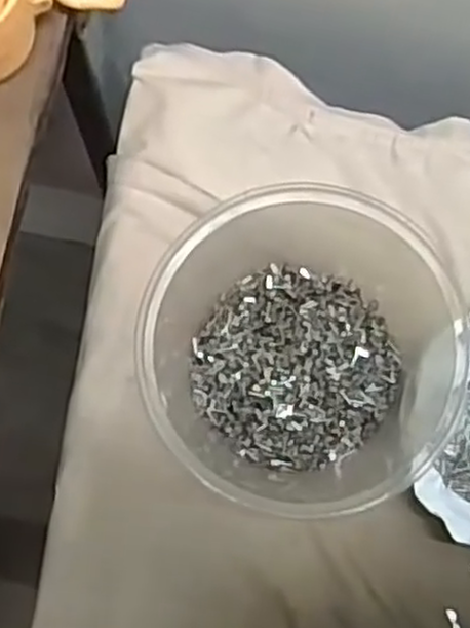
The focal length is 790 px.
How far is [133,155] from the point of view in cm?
43.0

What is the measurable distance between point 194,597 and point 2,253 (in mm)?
190

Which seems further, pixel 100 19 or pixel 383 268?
pixel 100 19

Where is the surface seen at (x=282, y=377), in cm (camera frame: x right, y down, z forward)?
(2.4, 3.2, 38.6)

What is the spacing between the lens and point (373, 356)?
0.39 metres

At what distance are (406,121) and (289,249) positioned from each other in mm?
123

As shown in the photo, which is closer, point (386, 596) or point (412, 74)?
point (386, 596)

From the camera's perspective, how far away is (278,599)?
1.246 ft

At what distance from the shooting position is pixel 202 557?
15.02 inches

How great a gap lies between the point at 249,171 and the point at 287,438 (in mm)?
143

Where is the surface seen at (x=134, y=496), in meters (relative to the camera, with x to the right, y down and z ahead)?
(-0.050, 0.092, 0.391)

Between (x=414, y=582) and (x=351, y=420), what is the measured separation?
0.09m

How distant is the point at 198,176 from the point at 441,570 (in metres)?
0.24

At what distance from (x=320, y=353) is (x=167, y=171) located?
12.5 cm

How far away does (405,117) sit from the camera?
46.9 cm

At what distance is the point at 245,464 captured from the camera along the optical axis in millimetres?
397

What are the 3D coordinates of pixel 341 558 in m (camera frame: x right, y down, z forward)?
(0.054, 0.123, 0.385)

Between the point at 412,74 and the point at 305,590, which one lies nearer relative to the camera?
the point at 305,590

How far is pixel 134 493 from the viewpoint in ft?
1.28

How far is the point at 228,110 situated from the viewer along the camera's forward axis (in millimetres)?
438

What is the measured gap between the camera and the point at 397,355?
0.40 metres
